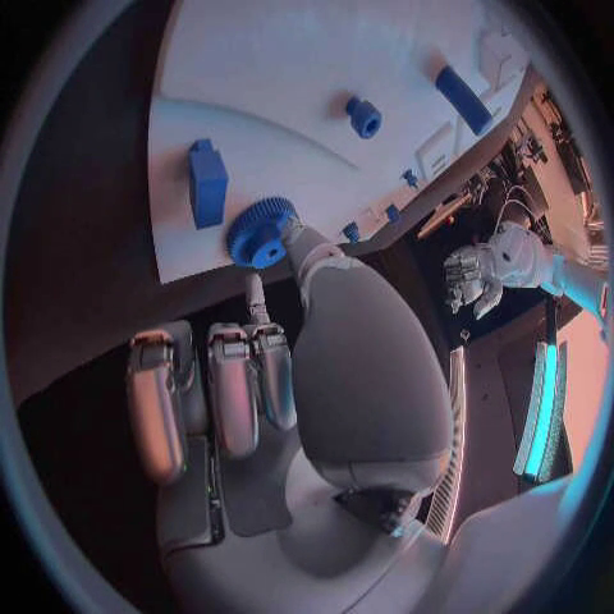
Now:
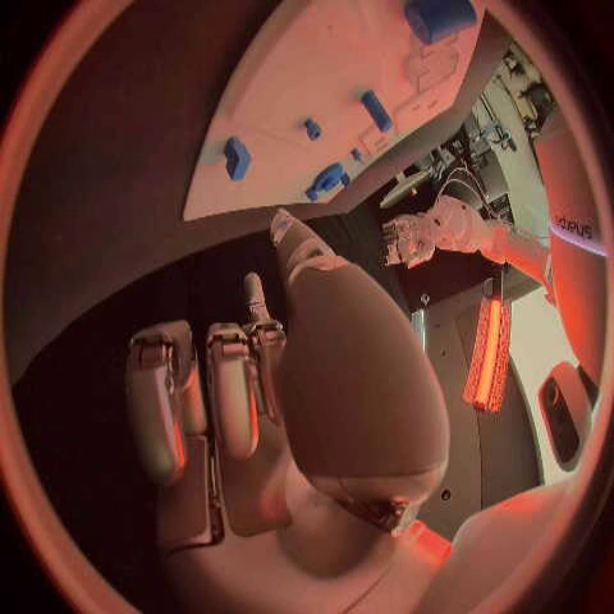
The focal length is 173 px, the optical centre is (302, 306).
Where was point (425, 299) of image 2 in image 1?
[465, 336]
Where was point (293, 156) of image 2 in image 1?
[326, 177]
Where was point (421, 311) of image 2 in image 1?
[461, 348]
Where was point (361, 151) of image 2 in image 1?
[416, 174]
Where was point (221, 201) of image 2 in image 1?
[214, 253]
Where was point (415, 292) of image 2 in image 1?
[455, 329]
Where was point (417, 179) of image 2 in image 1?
[455, 206]
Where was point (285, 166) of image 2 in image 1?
[314, 195]
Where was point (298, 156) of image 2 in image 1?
[334, 178]
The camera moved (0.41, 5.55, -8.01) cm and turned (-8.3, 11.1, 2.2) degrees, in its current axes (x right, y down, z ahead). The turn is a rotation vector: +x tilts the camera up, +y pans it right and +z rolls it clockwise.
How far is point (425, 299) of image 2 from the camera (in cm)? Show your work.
Same point in image 1: (465, 336)
Lens distortion: too large to triangulate
Depth ≈ 231.3 cm
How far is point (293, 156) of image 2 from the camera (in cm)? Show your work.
Same point in image 1: (326, 177)
Lens distortion: too large to triangulate
Depth ≈ 18.5 cm
